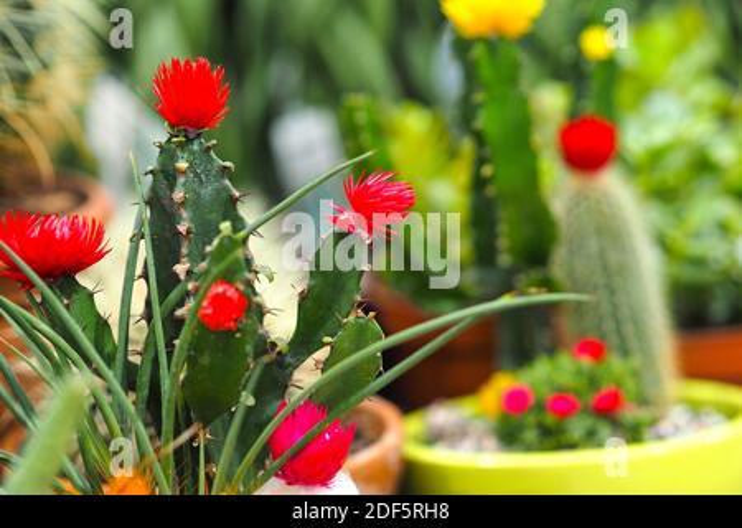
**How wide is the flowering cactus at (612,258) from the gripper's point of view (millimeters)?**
49 mm

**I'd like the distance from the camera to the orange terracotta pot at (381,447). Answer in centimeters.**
78.9 cm

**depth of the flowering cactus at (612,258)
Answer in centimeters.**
87.6 cm

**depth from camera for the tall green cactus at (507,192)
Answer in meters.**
0.867 m

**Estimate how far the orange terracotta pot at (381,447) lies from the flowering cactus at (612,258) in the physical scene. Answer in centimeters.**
16.5 cm

